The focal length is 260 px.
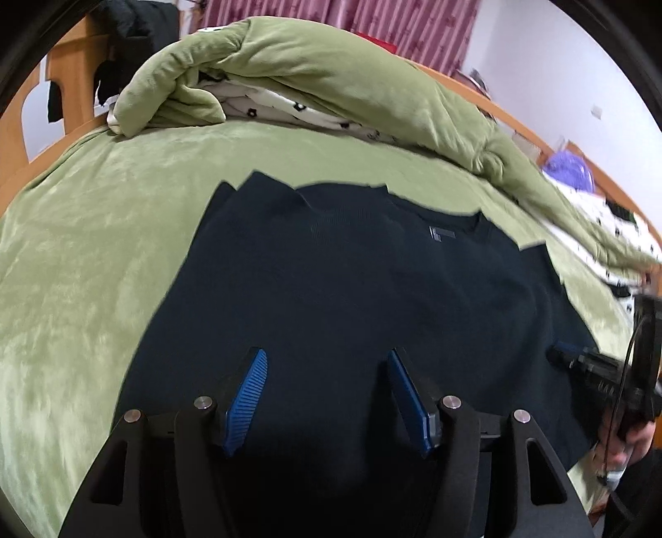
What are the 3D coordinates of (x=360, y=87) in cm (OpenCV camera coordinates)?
(6.3, -38.0, 36.8)

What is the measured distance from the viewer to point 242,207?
203 mm

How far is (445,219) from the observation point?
1.029 feet

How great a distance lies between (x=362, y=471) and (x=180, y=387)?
0.107 meters

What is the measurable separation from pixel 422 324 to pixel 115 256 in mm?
271

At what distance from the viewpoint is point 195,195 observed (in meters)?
0.242

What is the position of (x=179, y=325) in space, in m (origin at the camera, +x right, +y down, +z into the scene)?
(-0.090, 0.023, 0.136)

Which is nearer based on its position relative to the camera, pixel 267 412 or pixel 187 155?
pixel 267 412

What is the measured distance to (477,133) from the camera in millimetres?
472

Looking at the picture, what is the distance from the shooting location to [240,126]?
0.417 m

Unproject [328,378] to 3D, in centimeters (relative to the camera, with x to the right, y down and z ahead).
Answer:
(0.1, 5.2, 14.0)

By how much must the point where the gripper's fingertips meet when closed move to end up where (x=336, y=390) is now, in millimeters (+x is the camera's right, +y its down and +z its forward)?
(6, 23, 6)

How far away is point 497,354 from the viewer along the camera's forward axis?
6.79 inches

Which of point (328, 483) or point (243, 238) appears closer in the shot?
point (328, 483)

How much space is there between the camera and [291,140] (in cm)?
39.6

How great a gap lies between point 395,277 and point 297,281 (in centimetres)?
8.4

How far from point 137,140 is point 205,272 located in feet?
1.436

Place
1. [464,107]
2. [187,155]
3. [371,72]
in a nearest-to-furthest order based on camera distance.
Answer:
[187,155], [371,72], [464,107]

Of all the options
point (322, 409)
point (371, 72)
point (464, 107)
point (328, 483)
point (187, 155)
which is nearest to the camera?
point (328, 483)

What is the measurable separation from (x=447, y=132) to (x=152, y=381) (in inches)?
25.18

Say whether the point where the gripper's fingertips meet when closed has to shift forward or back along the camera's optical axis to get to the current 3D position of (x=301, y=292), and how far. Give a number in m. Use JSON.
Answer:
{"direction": "forward", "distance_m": 0.043}

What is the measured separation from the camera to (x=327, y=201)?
25.5 centimetres

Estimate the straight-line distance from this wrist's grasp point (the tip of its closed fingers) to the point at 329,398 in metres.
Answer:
0.027

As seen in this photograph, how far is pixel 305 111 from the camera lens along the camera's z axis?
0.414 m

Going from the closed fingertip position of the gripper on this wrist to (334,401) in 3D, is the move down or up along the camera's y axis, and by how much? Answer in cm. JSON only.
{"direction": "down", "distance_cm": 2.8}

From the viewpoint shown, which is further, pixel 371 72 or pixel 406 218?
pixel 371 72

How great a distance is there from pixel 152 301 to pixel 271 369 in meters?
0.105
